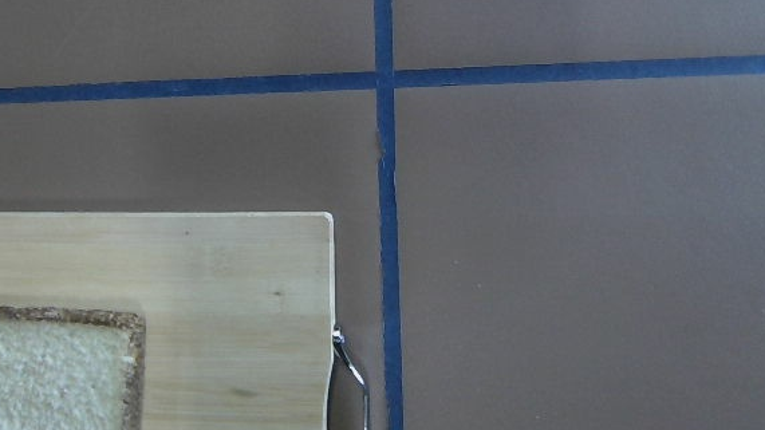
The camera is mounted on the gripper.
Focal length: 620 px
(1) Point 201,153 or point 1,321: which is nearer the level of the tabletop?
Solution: It's point 201,153.
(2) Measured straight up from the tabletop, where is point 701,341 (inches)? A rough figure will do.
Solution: It's 0 inches up.
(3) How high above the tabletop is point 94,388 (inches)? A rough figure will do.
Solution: Its height is 1 inch.
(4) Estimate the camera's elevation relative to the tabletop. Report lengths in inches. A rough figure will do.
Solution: The camera is at 14 inches.
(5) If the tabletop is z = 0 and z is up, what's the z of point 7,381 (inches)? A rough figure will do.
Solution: Its height is 1 inch.
